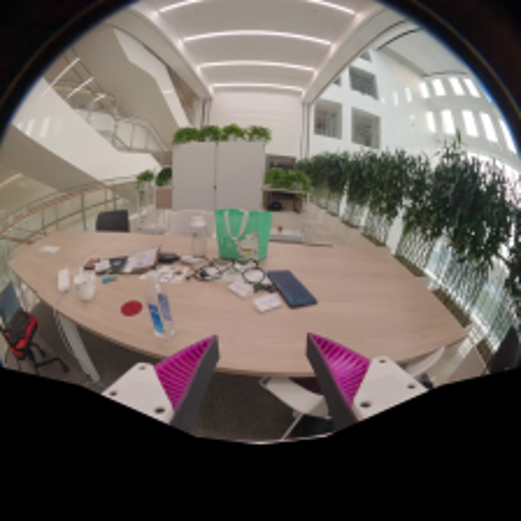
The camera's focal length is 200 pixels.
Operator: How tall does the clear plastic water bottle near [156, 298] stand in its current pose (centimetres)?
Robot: 19.8 centimetres.
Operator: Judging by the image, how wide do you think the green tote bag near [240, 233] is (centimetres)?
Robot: 26.8 centimetres.
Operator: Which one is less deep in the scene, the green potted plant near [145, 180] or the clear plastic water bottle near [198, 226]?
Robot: The clear plastic water bottle.
